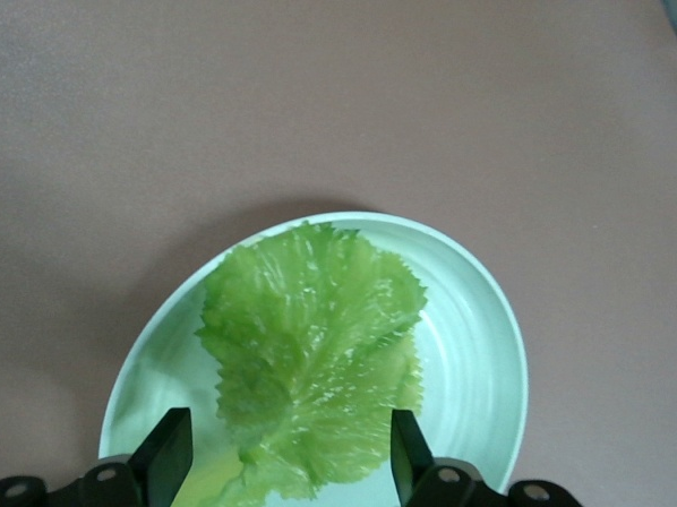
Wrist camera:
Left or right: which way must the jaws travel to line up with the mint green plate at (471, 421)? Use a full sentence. Horizontally, the mint green plate is offset from the gripper to the right.
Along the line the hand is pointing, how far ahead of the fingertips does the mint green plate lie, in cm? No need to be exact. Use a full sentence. In the gripper's forward direction, the gap from the tips to the mint green plate measures 6 centimeters.
